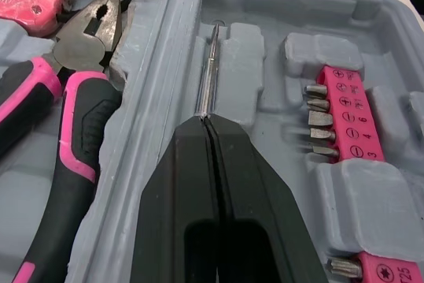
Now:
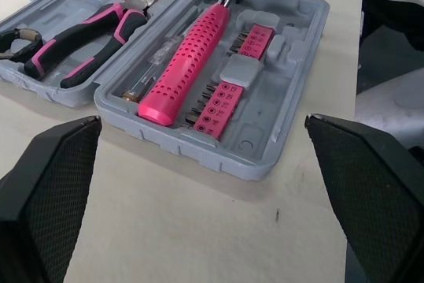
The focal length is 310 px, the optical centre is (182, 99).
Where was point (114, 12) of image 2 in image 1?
[40, 85]
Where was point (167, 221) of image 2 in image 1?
out of view
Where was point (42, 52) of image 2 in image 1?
out of view
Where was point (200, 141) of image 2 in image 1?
out of view
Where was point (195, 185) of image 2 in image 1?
out of view
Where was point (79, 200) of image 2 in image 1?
on the gripper
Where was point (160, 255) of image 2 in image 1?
out of view
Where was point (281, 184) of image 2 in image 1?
out of view
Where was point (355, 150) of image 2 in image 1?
on the gripper
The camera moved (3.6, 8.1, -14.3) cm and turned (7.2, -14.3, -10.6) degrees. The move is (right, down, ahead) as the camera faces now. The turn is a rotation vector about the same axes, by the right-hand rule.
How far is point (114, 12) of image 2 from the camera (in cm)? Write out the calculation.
Match in image 1: (40, 85)
Lens distortion: small
Without the rotation = (40, 85) rotated by (-7.2, 14.3, 10.6) degrees = (127, 106)
Shift in y = 106 - 12 = 94 px
Pixels from centre = 106 - 99 = 7 px
Depth = (focal length * move down - pixels from centre * move ahead) / shift = (310 * 8.1 - 7 * (-14.3)) / 94 = (2511 - (-100.1)) / 94 = 2611.1 / 94 = 27.8 cm
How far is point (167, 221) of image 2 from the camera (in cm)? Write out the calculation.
Match in image 1: out of view, so can't triangulate
Depth ~ 16.8 cm
